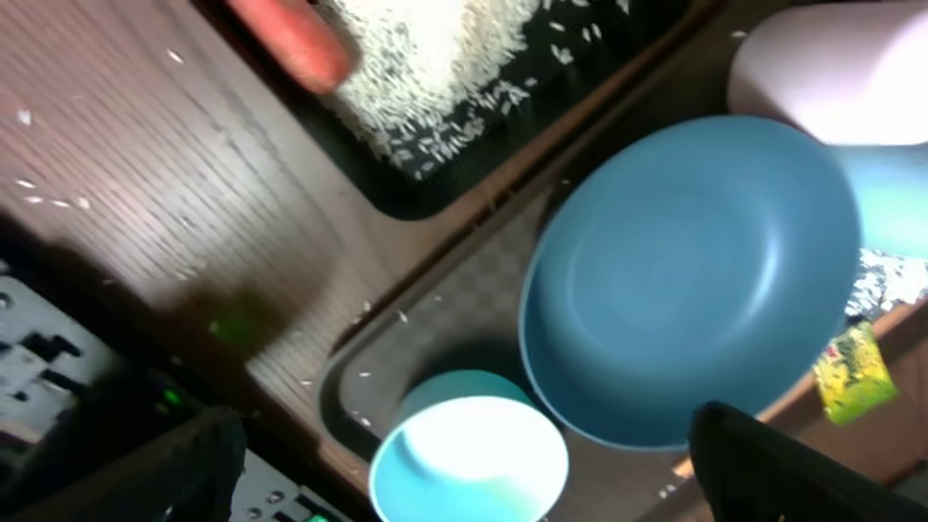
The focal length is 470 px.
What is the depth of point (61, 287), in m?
0.245
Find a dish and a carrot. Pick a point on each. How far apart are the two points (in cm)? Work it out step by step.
Dish: at (696, 276), depth ≈ 30.8 cm
Carrot: at (290, 35), depth ≈ 20.5 cm
Offset in the image plane ≈ 25.2 cm
Depth offset = 30.8 - 20.5 = 10.3 cm
Distance = √(offset in the image plane² + depth offset²) = √(25.2² + 10.3²) = 27.2 cm
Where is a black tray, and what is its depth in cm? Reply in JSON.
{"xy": [434, 183], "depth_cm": 26.4}
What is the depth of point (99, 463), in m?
0.237
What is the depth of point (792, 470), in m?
0.067
